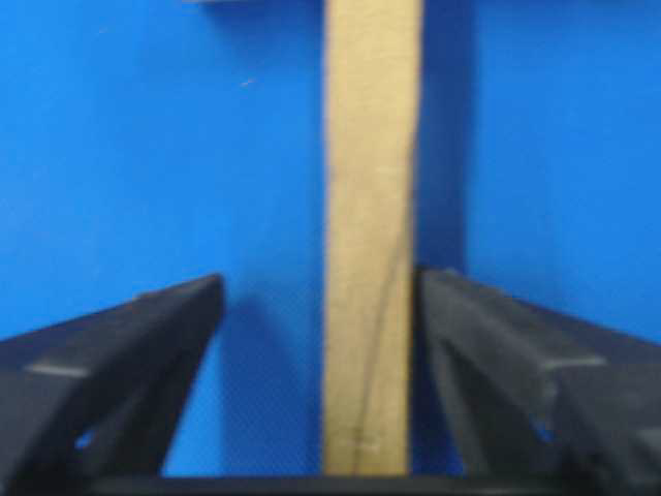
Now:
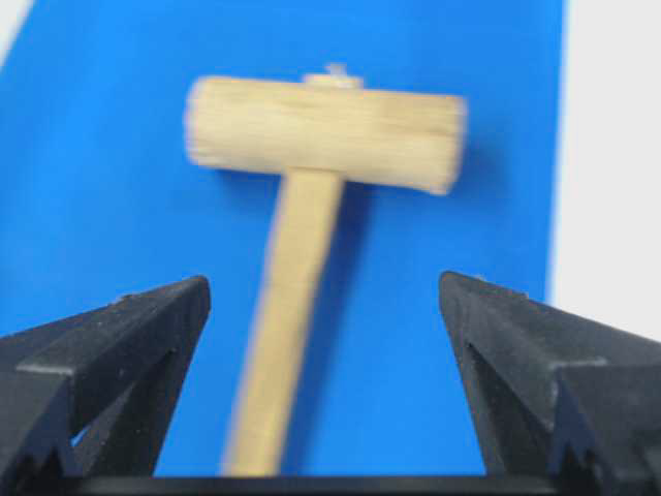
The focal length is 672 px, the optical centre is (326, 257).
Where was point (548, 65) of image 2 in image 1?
out of view
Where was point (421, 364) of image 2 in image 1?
[581, 273]
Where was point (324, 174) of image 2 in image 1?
out of view
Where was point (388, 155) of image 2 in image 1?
out of view
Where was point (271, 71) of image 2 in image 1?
out of view
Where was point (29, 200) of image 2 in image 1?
out of view
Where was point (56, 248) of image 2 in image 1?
out of view
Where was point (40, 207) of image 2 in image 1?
out of view
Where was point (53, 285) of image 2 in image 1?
out of view
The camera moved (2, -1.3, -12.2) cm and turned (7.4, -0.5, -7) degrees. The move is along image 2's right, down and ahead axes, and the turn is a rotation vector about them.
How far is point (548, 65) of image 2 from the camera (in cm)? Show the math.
In image 1: out of view, so can't triangulate
Depth by eye: about 32.8 cm
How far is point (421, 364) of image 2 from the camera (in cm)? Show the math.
In image 1: (581, 273)
Lens distortion: small
Without the rotation = (581, 273) rotated by (-7.4, 0.5, 7) degrees = (582, 393)
Disparity in x = 582 - 421 = 161 px
Pixels from centre = 582 - 326 = 256 px
Depth = (focal length * move right - pixels from centre * move ahead) / disparity = (672 * 2 - 256 * (-12.2)) / 161 = (1344 - (-3123.2)) / 161 = 4467.2 / 161 = 27.7 cm
